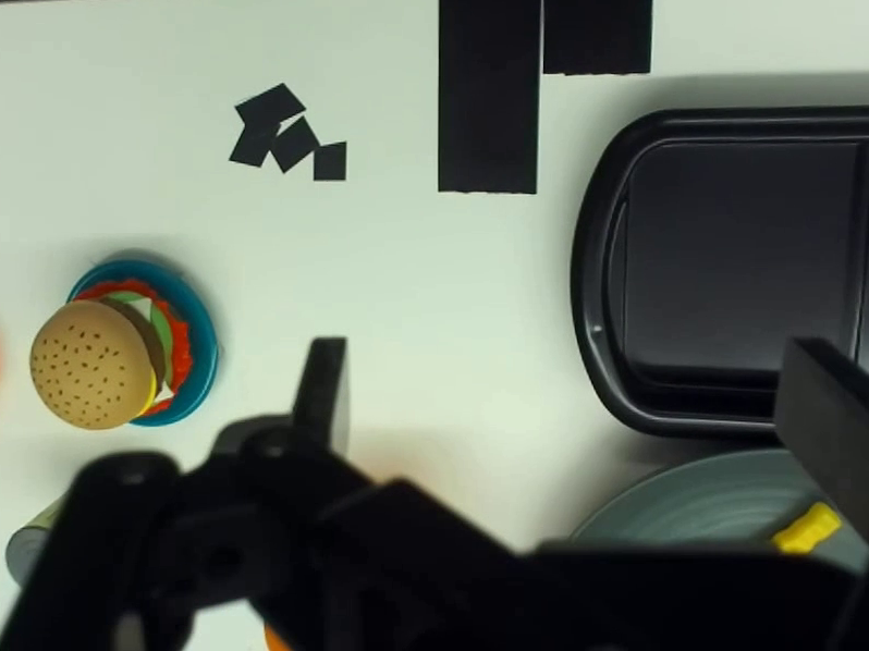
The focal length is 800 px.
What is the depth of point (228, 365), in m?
0.46
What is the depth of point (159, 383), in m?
0.43
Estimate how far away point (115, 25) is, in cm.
42.7
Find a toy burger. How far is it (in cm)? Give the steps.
Pixel: (123, 353)
Edges: (30, 350), (216, 337)
Span in the image = √((216 - 30)² + (350 - 337)²) = 186 px
Actual span ≈ 9.3 cm
Distance = focal length × actual span / span in the image = 800 × 9.3 / 186 = 40.0 cm
